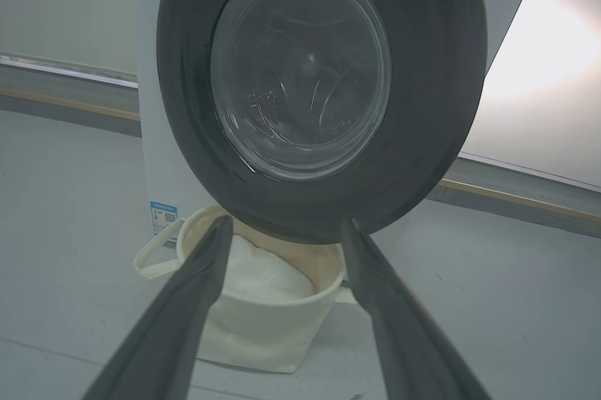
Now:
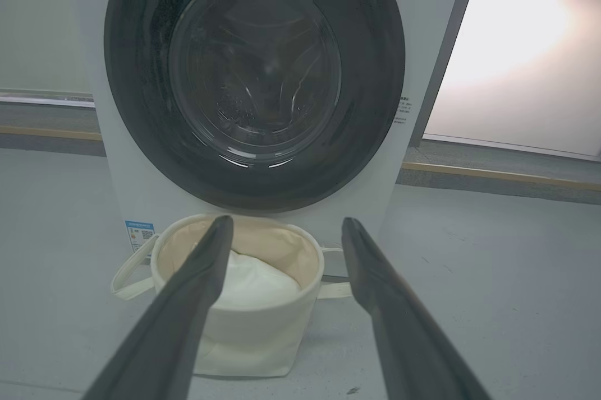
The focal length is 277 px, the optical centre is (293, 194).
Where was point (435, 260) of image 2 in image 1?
[448, 278]
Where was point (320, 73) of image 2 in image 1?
[363, 79]
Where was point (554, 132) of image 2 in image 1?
[581, 163]
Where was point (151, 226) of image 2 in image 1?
[174, 209]
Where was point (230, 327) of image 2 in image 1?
[248, 319]
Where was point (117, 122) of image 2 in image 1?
[158, 105]
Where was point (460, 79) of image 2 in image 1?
[493, 98]
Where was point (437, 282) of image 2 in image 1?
[449, 300]
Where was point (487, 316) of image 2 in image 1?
[496, 341]
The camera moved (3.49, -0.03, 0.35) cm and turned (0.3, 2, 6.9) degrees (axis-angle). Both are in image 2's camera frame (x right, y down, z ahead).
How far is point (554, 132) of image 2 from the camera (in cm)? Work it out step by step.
In image 1: (581, 163)
Lens distortion: too large to triangulate
Estimated depth ≈ 162.2 cm
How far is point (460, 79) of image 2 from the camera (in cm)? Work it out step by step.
In image 1: (493, 98)
Lens distortion: small
With the camera's turn undone = (493, 98) rotated by (-0.3, -2, -6.9) degrees = (466, 80)
Shift in x = 466 - 460 = 6 px, too small to triangulate
Estimated depth ≈ 143.8 cm
